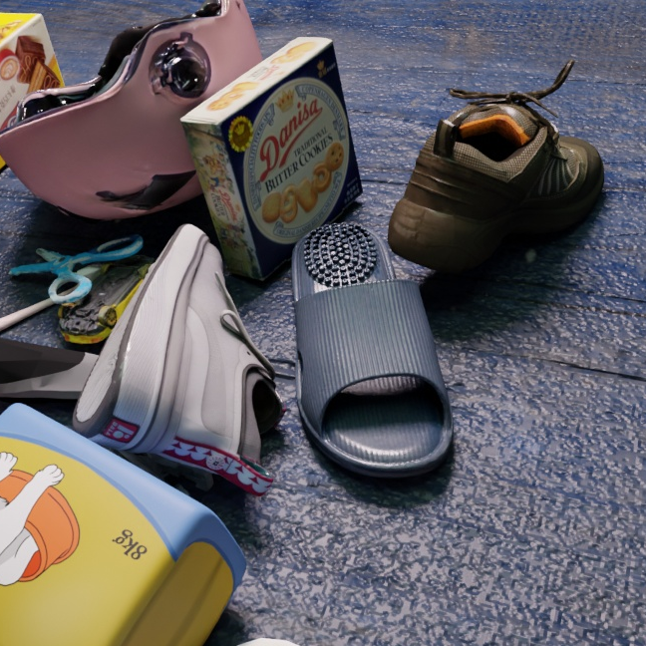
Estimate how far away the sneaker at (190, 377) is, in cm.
64.6
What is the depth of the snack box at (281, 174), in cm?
74.5
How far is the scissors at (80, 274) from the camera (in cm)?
77.6
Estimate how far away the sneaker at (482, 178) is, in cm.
70.1
